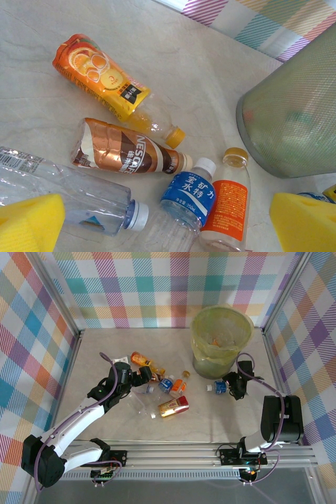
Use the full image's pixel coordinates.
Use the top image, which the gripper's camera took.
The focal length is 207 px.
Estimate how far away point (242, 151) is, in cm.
34.9
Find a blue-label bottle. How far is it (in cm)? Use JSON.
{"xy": [186, 196], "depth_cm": 24.7}
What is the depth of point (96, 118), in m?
0.300
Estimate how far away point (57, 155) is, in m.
0.258
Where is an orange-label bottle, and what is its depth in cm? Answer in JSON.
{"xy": [226, 210], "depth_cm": 26.9}
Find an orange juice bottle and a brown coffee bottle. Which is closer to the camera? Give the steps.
Orange juice bottle: at (100, 79), depth ≈ 26.5 cm
Brown coffee bottle: at (126, 152), depth ≈ 23.9 cm
Depths: 23.9 < 26.5
Closer: brown coffee bottle
